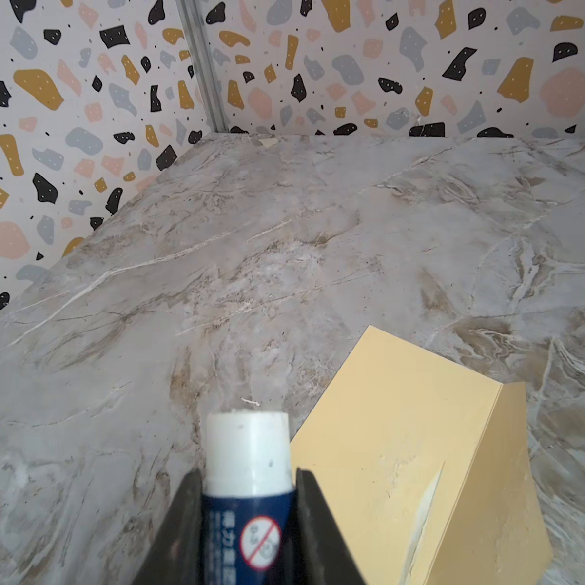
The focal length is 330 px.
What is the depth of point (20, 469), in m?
0.29
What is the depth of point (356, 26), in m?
0.53
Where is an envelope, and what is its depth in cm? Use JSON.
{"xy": [389, 430], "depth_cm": 24.8}
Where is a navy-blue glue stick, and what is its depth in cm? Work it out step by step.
Location: (246, 455)
Endpoints: (203, 498), (292, 498)
Apparent size = 292 - 203 = 89 px
True size ≈ 2.1 cm
Depth = focal length × true size / apparent size = 330 × 2.1 / 89 = 7.8 cm
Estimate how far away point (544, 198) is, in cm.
37.3
